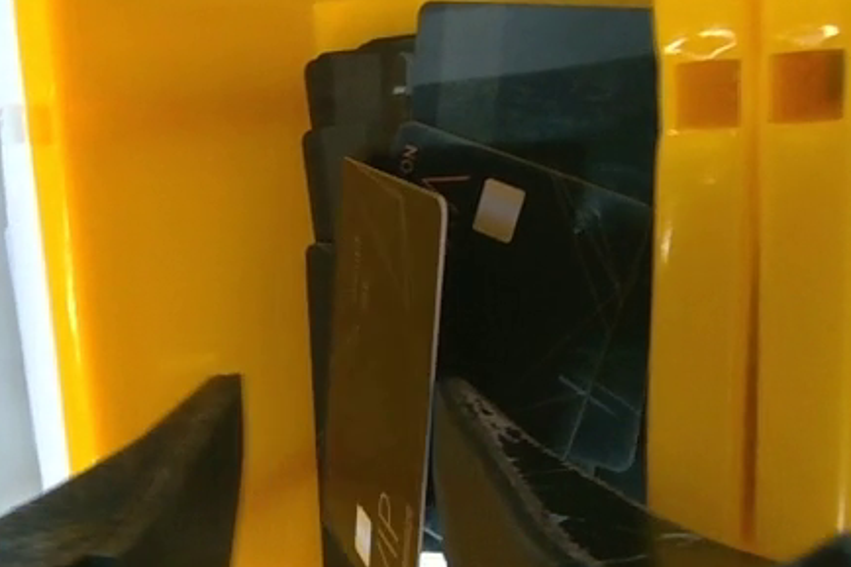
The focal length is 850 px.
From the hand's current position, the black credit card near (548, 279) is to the right.
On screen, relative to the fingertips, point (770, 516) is lower.
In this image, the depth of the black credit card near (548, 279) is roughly 16 cm.
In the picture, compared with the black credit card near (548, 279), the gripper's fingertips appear lower.
